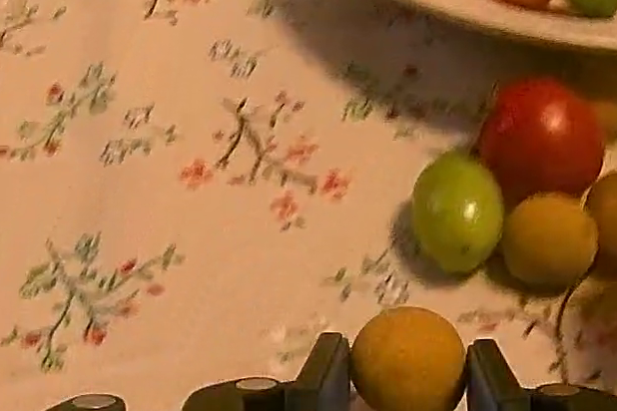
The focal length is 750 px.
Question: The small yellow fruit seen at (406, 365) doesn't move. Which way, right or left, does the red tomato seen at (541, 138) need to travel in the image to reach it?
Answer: left

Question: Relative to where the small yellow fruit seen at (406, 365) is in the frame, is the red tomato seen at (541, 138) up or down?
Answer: up

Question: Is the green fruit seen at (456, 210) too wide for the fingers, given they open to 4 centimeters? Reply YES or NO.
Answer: NO

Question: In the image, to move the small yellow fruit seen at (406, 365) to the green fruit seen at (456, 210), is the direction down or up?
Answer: up

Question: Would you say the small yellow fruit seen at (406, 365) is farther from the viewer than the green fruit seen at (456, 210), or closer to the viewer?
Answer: closer

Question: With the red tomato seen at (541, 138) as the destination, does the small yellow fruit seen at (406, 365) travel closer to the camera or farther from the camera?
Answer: farther

